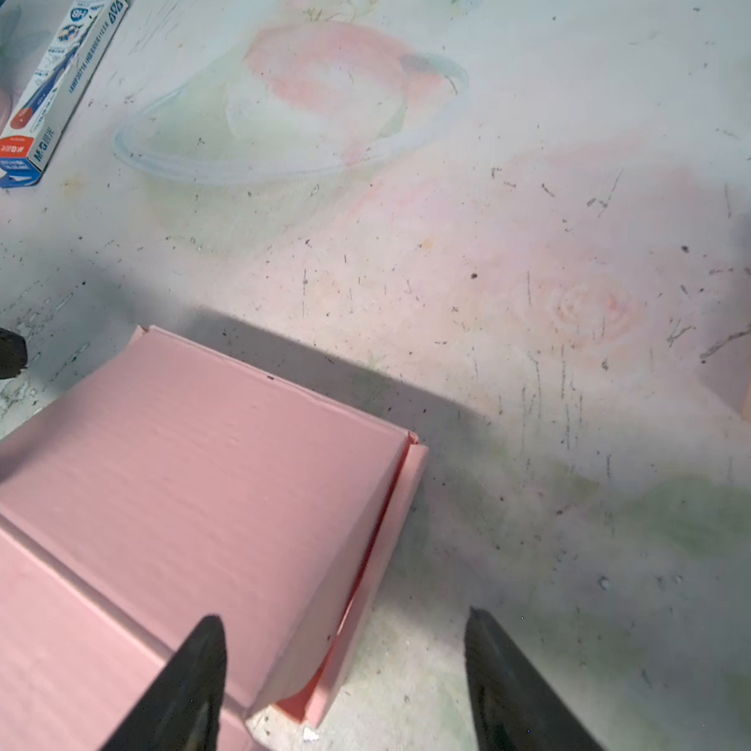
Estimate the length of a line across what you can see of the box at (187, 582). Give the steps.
Physical size ≈ 15.4 cm
Opposite edges: (43, 410), (303, 721)
Size in pixels = √((303 − 43)² + (721 − 410)²) = 405 px
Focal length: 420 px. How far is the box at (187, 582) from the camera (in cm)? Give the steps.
Distance from the camera = focal length × physical size / size in pixels = 420 × 15.4 / 405 = 16.0 cm
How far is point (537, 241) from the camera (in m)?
0.222
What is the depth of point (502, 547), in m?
0.184
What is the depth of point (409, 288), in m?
0.234
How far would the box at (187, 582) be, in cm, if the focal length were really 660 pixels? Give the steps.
Distance from the camera = focal length × physical size / size in pixels = 660 × 15.4 / 405 = 25.1 cm
